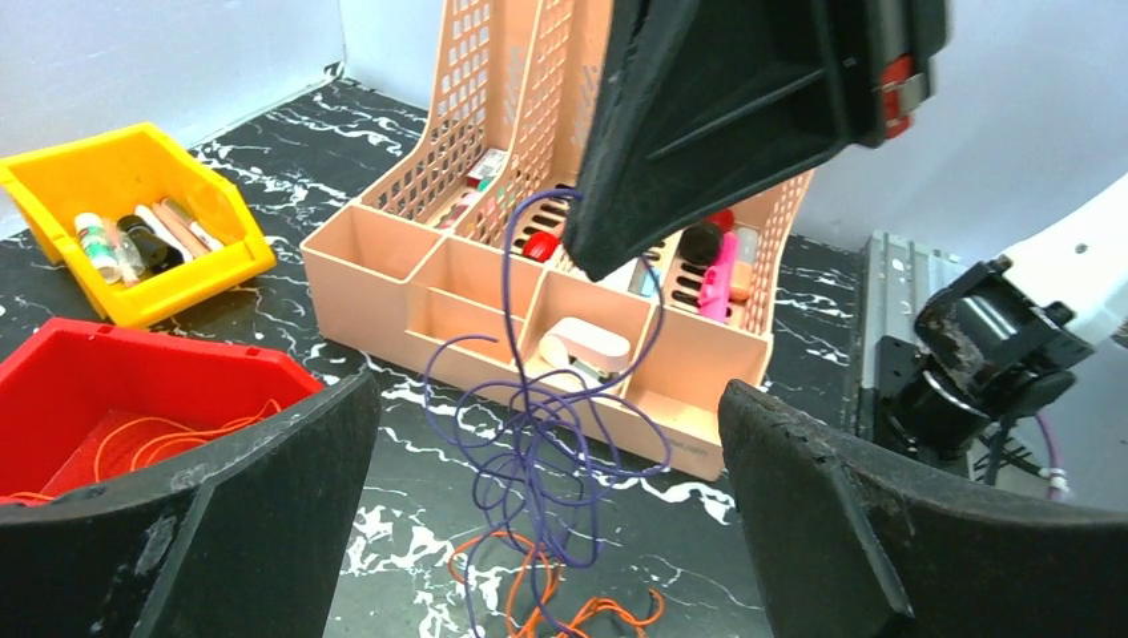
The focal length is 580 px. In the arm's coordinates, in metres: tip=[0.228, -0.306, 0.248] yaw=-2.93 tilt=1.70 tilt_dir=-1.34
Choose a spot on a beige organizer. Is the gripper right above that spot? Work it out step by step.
Beige organizer: pixel (409, 279)
Going straight down, the gripper lands: below the picture
Offset right in the picture ≈ -0.078 m
Offset up in the picture ≈ 0.207 m
Picture right, in the arm's axes = (cos(yaw), sin(yaw)) = (cos(-2.93), sin(-2.93)) = (-0.978, -0.210)
Picture up, in the arm's axes = (-sin(yaw), cos(yaw)) = (0.210, -0.978)
Move = offset right * picture right + offset up * picture up = -0.078 * (-0.978, -0.210) + 0.207 * (0.210, -0.978) = (0.120, -0.186) m
Target = tip + move = (0.228, -0.306) + (0.120, -0.186) = (0.348, -0.492) m
Length of the move = sqrt(0.120^2 + (-0.186)^2) = 0.221 m
Lined up (within 0.02 m)? 0.221 >= 0.02, so no
